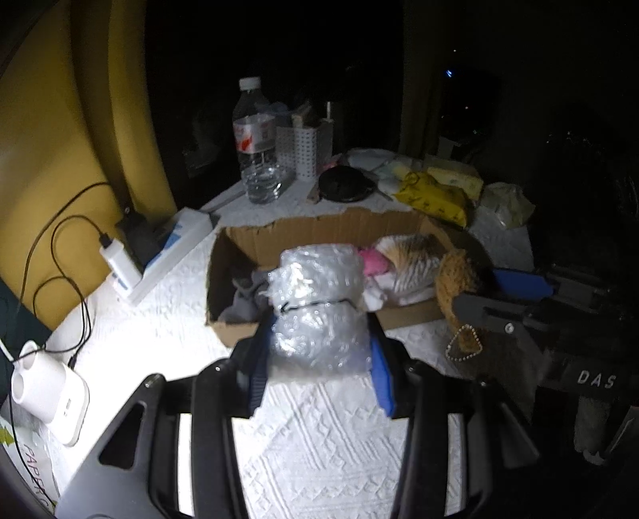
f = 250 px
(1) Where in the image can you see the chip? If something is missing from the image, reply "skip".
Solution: skip
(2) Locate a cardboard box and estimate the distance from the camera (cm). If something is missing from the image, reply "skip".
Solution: 319,231, 29.5 cm
